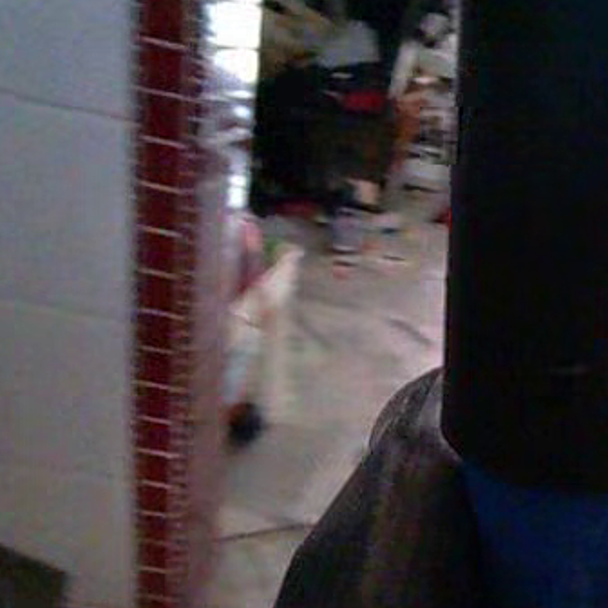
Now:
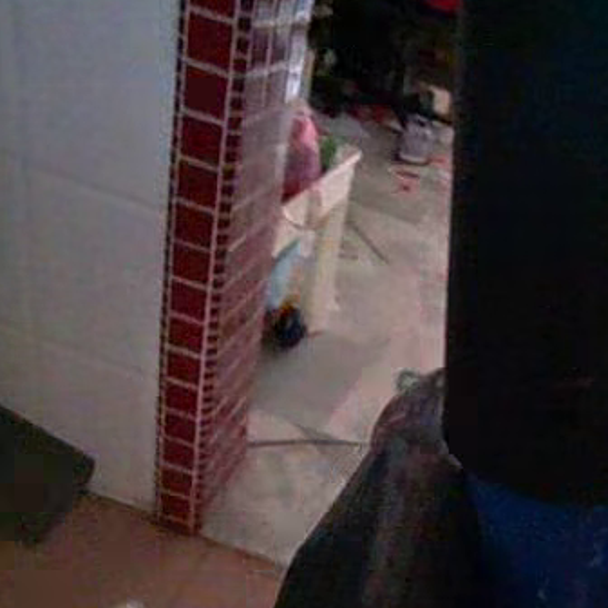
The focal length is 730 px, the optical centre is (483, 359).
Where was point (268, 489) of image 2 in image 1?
[246, 580]
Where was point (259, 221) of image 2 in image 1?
[215, 321]
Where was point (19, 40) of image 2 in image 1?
out of view
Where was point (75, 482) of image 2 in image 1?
[52, 599]
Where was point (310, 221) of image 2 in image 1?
[256, 318]
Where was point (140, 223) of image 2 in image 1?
[104, 336]
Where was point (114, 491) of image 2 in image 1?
[93, 602]
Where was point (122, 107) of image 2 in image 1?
[81, 231]
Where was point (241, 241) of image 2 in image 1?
[201, 341]
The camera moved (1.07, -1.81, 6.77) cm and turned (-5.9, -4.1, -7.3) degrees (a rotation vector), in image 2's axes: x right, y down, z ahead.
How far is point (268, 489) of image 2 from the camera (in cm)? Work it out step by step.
Match in image 1: (246, 580)
Lens distortion: small
Without the rotation = (246, 580) rotated by (5.9, 4.1, 7.3) degrees = (287, 470)
Disparity in x = 287 - 268 = 19 px
Pixels from centre = 287 - 483 = -196 px
Depth = (focal length * move right - pixels from centre * move ahead) / disparity = (730 * 1.07 - (-196) * 6.77) / 19 = (781.1 - (-1326.92)) / 19 = 2108.02 / 19 = 110.9 cm
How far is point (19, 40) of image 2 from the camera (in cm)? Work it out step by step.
Match in image 1: out of view, so can't triangulate
Depth by eye: about 74.1 cm
